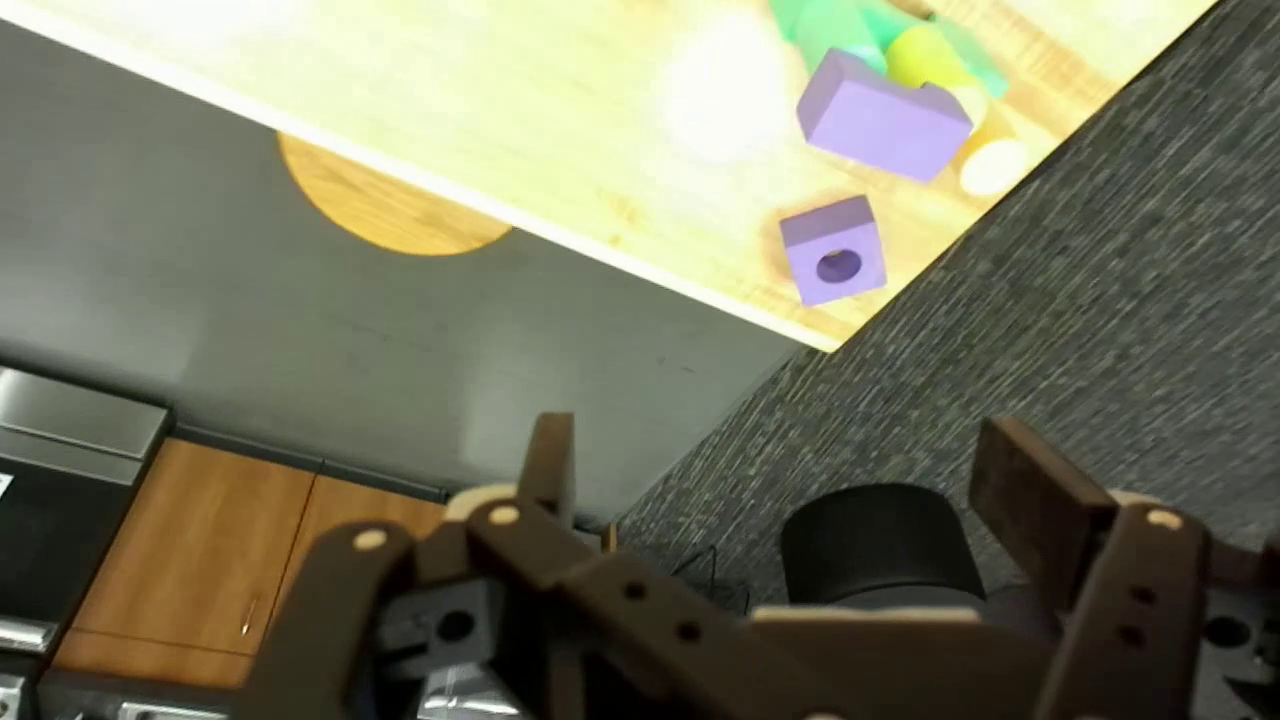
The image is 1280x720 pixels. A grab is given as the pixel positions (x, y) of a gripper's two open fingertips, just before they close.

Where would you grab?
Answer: [[781, 263], [883, 234]]

